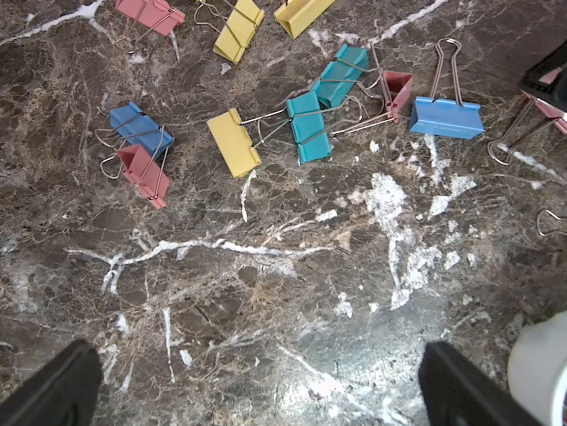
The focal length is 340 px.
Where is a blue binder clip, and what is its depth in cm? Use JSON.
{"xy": [441, 117], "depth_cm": 27.3}
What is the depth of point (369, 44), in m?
0.30
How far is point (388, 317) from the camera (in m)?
0.28
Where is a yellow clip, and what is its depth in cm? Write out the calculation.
Location: (230, 134)
Opposite edges: (220, 114), (248, 172)
Span in pixels = sqrt((248 - 220)**2 + (172 - 114)**2) = 64 px
Actual span ~ 5.0 cm
Distance = focal length * actual span / span in pixels = 340 * 5.0 / 64 = 26.6 cm
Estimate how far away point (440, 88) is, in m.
0.29
